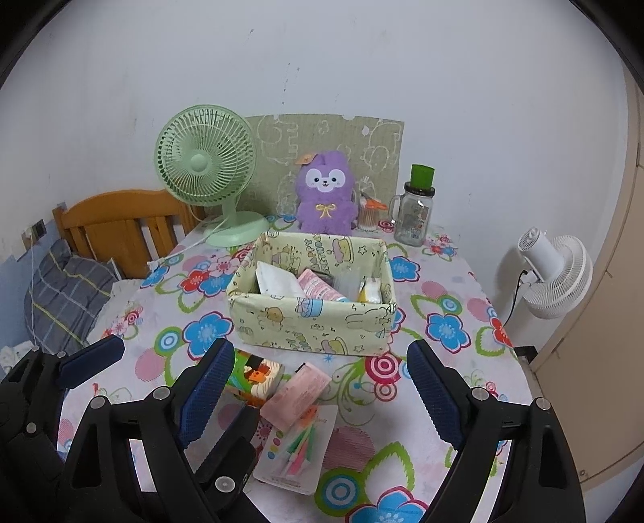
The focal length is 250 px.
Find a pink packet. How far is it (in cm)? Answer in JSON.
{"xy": [296, 396], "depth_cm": 26.2}
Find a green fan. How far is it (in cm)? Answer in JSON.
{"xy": [209, 169], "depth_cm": 40.4}
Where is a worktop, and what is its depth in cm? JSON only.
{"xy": [443, 282], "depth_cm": 45.6}
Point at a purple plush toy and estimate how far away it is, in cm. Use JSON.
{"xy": [324, 199], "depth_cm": 53.8}
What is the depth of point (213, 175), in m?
0.41
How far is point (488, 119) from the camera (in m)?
0.46
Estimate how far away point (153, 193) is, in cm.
62.6
